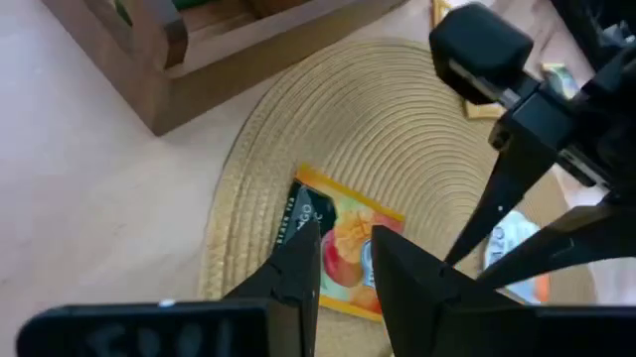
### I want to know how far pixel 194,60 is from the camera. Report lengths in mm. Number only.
110

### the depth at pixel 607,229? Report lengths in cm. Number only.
12.8

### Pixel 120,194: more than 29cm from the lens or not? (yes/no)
No.

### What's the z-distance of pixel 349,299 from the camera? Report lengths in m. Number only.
0.168

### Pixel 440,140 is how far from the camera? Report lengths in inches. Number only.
9.7

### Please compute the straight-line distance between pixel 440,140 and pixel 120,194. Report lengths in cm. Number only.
21.2

